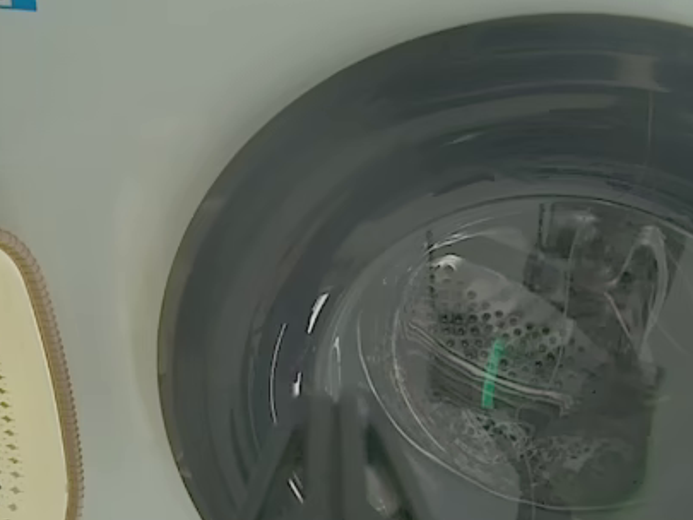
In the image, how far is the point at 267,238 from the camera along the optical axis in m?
0.49

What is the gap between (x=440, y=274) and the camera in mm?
522

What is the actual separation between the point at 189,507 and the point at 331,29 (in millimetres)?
358

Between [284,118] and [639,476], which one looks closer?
[284,118]

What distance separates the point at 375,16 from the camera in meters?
0.43

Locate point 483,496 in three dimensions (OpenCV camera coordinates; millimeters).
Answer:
(96, 167, 589)

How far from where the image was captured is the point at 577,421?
0.55 meters

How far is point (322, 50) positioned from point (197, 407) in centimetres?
23.7

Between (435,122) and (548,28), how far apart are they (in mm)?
72

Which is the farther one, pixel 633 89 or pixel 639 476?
pixel 639 476

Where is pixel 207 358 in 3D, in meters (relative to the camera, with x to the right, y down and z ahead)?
(-0.086, 0.062, 0.521)

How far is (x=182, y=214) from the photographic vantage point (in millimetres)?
506

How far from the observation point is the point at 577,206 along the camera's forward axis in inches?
18.30

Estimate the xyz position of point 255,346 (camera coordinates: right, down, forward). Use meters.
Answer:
(-0.058, 0.055, 0.533)

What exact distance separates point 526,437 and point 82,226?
0.32 meters

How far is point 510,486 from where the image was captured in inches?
22.97

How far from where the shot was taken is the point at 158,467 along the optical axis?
1.964 ft

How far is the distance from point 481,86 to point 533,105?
0.03 meters

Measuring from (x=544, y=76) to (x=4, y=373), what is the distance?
39.0cm

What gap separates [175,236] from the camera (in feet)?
1.69
